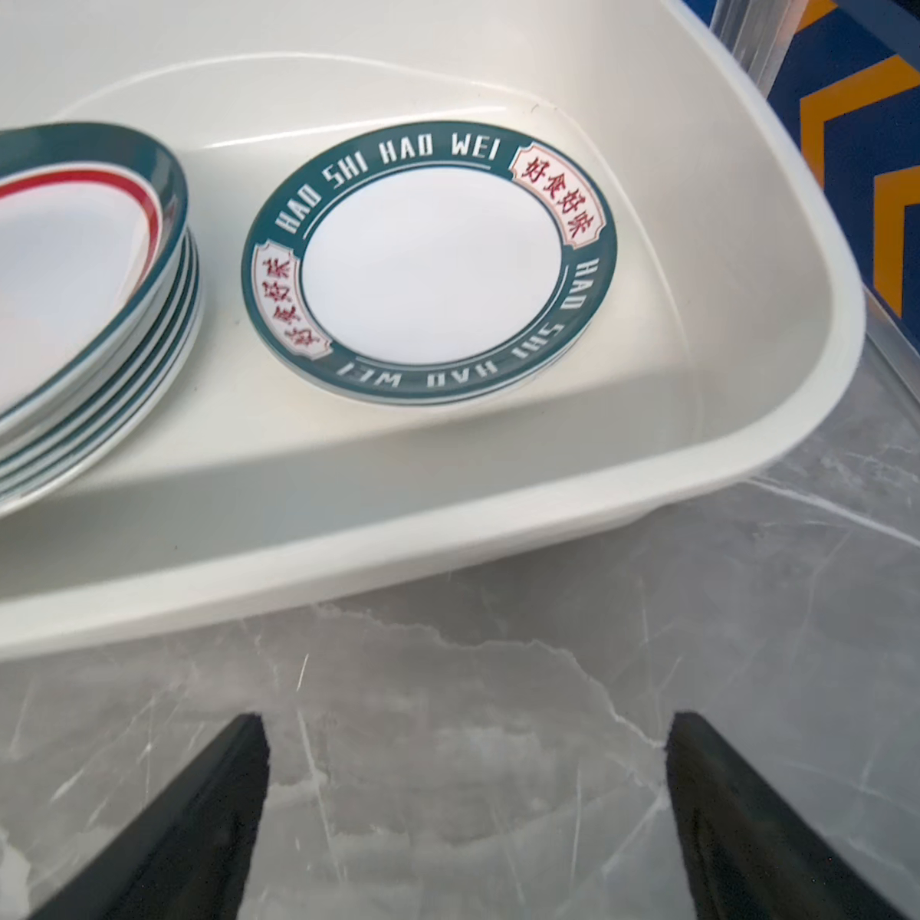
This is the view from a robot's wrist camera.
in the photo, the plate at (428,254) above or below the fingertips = above
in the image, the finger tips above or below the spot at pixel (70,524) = below
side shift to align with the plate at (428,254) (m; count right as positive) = -0.016
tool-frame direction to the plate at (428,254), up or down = up
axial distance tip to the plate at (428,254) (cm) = 22.7
